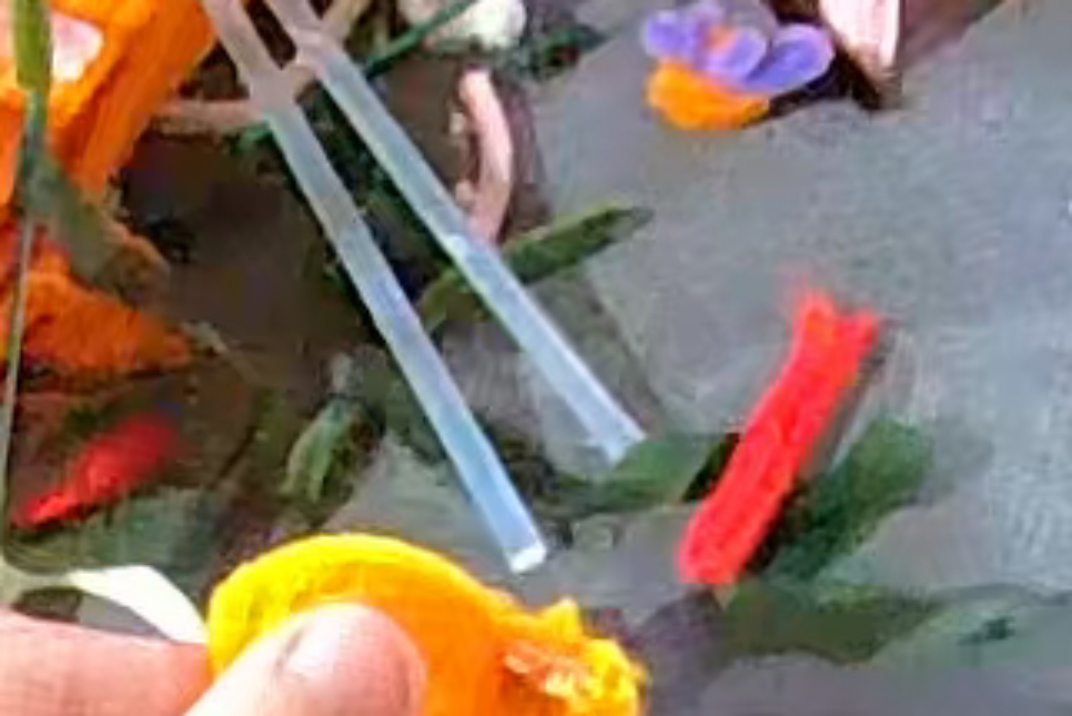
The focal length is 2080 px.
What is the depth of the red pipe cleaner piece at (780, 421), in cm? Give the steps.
Edge pixels: (848, 305), (704, 587)
True size ≈ 5.7 cm
Size in the image = √((848 - 704)² + (587 - 305)²) = 317 px
Distance = focal length × true size / size in the image = 2080 × 5.7 / 317 = 37.4 cm
